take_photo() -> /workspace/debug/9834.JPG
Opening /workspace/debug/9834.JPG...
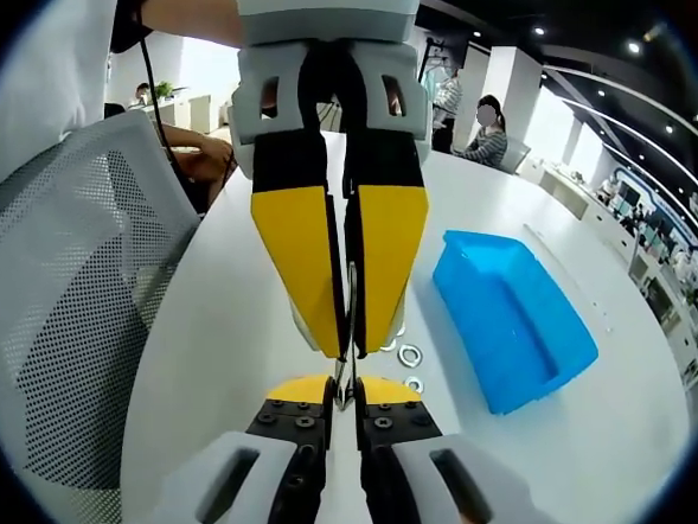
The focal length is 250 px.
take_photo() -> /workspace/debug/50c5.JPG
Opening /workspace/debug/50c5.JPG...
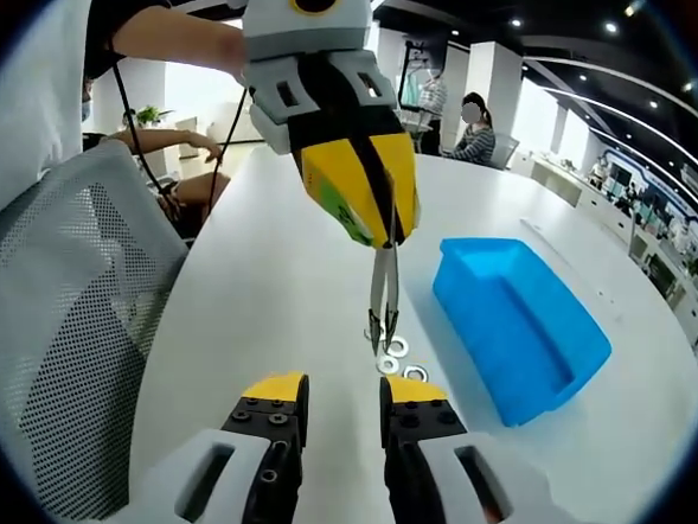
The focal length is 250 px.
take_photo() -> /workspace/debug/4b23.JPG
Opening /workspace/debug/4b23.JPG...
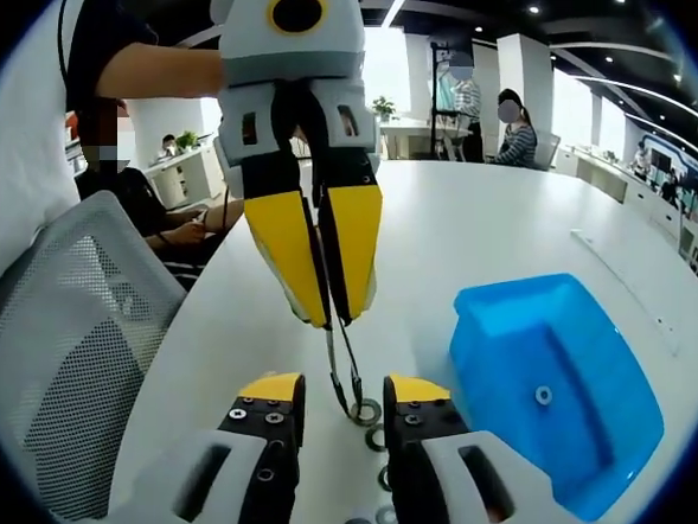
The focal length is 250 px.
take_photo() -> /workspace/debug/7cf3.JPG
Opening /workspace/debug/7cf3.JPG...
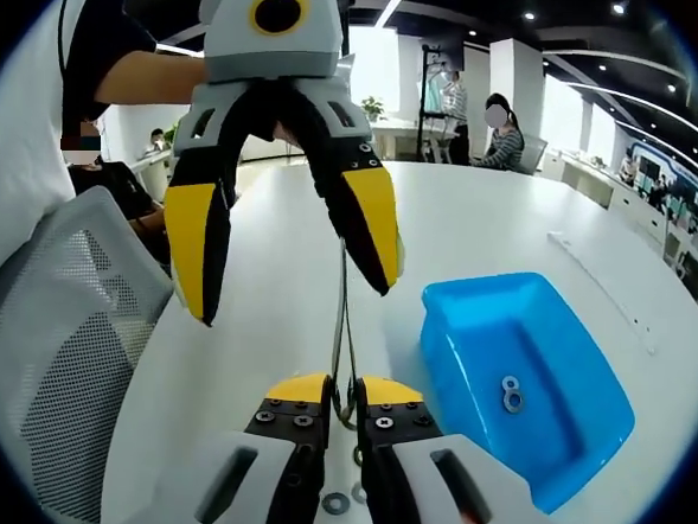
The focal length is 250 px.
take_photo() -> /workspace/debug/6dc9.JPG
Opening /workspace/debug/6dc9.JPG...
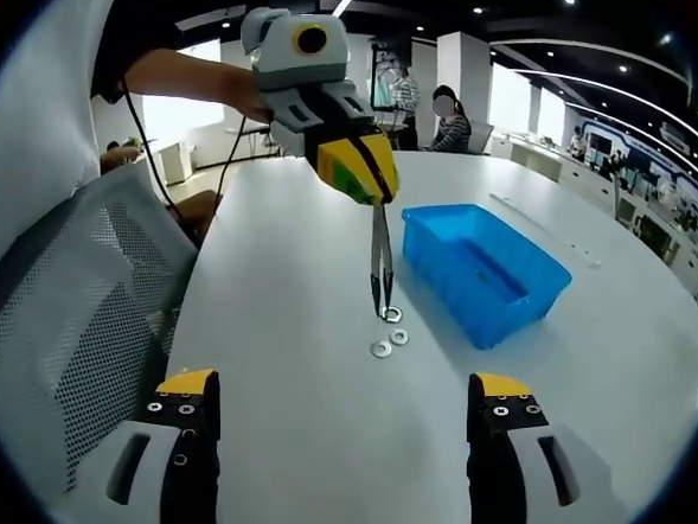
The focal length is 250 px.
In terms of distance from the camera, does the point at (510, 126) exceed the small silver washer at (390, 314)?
Yes
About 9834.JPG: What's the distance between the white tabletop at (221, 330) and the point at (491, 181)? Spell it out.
Seventy-five centimetres
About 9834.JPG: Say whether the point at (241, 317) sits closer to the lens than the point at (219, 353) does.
No
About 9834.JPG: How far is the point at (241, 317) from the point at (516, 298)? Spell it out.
Twenty-eight centimetres
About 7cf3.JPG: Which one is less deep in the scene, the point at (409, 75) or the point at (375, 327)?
The point at (375, 327)
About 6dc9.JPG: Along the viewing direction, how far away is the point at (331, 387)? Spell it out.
Sixteen centimetres
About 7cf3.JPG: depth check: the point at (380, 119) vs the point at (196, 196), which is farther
The point at (380, 119)
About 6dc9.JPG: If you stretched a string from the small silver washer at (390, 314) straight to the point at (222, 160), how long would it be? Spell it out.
Four hundred sixty-nine centimetres
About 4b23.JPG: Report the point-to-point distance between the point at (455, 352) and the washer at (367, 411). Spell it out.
Seven centimetres
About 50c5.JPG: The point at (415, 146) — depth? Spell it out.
Two hundred twenty-one centimetres
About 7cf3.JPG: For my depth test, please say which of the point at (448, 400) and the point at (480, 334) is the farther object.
The point at (480, 334)
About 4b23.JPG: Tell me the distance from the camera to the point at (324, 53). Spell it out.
Ten centimetres
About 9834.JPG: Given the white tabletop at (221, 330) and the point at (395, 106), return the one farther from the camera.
The white tabletop at (221, 330)
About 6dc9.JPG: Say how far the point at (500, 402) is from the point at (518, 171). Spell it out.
One hundred one centimetres
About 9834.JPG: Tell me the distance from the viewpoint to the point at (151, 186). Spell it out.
Nineteen centimetres
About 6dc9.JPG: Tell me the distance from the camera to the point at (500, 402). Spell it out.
Seven centimetres
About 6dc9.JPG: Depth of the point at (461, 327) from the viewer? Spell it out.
Twenty centimetres
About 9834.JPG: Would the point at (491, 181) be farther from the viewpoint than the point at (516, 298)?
Yes
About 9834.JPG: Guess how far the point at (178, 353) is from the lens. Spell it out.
Fourteen centimetres
